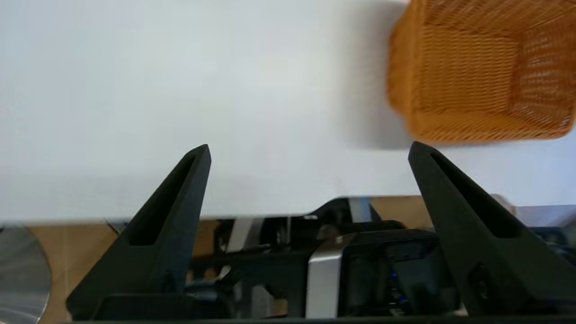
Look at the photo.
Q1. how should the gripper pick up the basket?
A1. pinch one wall by its rim

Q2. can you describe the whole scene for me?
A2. a white tabletop fills most of the view, with an orange-brown woven-looking basket in the upper right corner that's partly cut off. two dark gripper fingers reach in from the bottom, and between them there's some black and silver equipment below the table's edge. a brownish floor and part of a round grey metallic thing show at the lower left.

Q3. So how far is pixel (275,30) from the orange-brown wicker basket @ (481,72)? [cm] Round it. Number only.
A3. 33

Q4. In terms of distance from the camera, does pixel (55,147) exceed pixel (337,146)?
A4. no

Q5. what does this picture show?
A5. it's a view from a gripper over a white table with an empty orange-brown basket on it, and some black and silver hardware past the table's edge.

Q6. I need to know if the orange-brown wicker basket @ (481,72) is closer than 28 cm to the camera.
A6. no

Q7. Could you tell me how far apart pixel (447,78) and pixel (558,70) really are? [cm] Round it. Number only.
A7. 15

